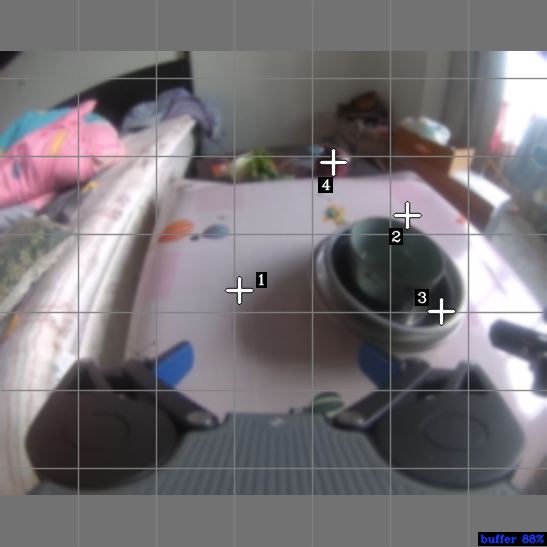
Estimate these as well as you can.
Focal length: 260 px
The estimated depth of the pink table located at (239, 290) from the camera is 31 centimeters.
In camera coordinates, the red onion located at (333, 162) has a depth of 60 centimeters.
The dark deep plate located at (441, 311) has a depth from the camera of 25 centimeters.
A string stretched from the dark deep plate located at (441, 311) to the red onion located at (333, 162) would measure 49 centimeters.
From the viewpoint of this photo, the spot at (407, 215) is 44 centimeters away.
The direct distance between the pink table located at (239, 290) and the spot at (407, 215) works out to 35 centimeters.
